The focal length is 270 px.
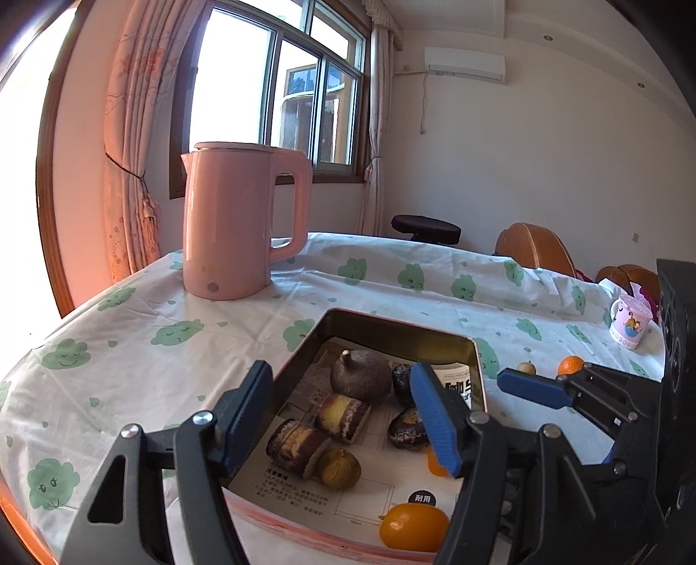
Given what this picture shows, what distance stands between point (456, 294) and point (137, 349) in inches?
17.94

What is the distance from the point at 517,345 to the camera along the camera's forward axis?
0.966 ft

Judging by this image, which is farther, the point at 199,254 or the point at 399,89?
the point at 399,89

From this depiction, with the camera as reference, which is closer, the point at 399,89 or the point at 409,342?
the point at 409,342

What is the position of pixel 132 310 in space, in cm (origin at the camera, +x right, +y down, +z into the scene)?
(-26.4, 1.6, 26.1)

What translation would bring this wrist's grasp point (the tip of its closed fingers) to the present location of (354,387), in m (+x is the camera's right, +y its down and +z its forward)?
(0.010, 0.030, 0.054)

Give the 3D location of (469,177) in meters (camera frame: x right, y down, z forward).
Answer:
(1.180, -1.099, 2.061)

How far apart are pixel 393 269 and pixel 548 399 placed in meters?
0.329

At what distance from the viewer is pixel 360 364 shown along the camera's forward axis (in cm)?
19.1

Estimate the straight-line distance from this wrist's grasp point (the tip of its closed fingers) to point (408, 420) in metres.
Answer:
0.081

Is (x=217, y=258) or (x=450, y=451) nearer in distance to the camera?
(x=450, y=451)

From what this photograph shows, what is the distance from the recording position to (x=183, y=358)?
0.752 ft

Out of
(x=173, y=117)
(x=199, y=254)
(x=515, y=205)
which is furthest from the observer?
(x=515, y=205)

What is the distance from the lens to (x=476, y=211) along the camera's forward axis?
215.0 cm

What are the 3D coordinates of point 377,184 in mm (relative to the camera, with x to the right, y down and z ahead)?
(329, -1005, 2191)

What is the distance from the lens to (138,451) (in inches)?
1.98

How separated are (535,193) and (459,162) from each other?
78.6 centimetres

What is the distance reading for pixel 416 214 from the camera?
2.404 meters

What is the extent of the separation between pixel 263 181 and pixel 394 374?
28.0cm

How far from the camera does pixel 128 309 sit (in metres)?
0.258

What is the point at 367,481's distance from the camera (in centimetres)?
14.4

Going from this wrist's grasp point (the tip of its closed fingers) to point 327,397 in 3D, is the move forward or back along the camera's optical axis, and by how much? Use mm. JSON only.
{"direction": "forward", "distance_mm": 44}

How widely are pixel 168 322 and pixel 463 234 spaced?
2.506 m

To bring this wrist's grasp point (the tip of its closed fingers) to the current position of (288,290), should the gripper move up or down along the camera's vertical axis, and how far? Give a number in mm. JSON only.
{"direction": "up", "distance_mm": 44}

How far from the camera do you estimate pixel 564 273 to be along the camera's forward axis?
99.0 cm

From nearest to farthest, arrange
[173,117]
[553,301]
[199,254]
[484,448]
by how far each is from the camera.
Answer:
[484,448] → [199,254] → [553,301] → [173,117]

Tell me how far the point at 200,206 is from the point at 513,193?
99.56 inches
